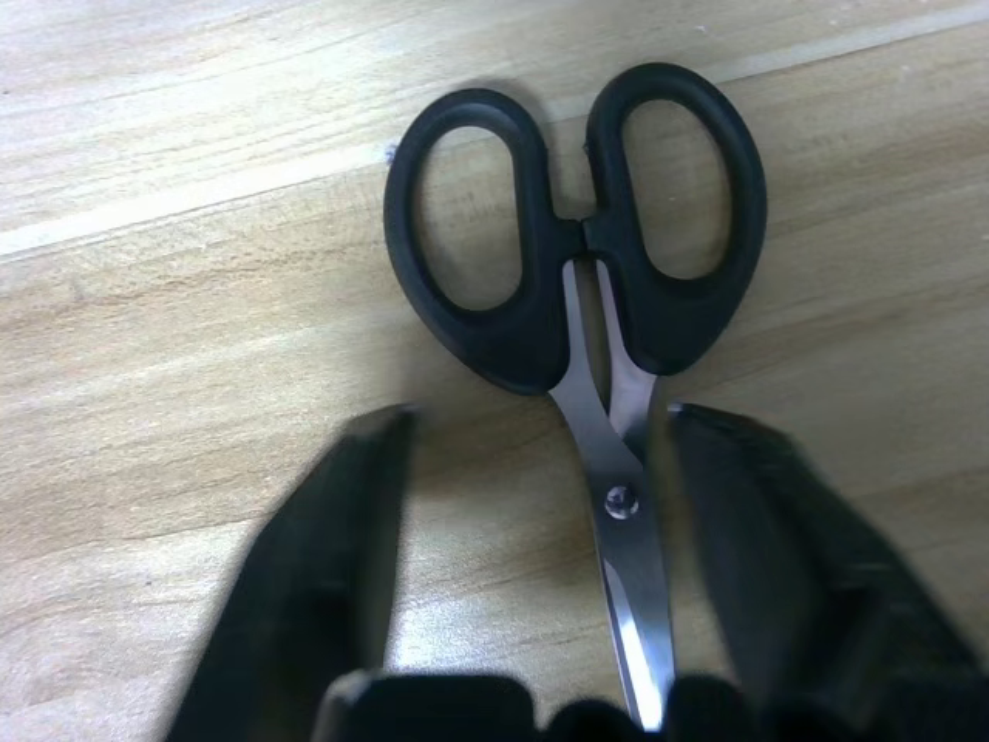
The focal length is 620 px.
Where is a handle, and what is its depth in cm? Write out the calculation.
Location: (671, 317)
Opposite edges: (672, 373), (678, 67)
Size in pixels = √((678 - 672)² + (373 - 67)²) = 306 px
True size ≈ 5.5 cm
Depth = focal length · true size / size in pixels = 620 · 5.5 / 306 = 11.1 cm
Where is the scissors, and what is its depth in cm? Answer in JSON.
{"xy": [527, 347], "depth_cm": 10.7}
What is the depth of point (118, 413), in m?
0.12
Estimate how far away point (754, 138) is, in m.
0.12
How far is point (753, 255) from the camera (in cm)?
10.8
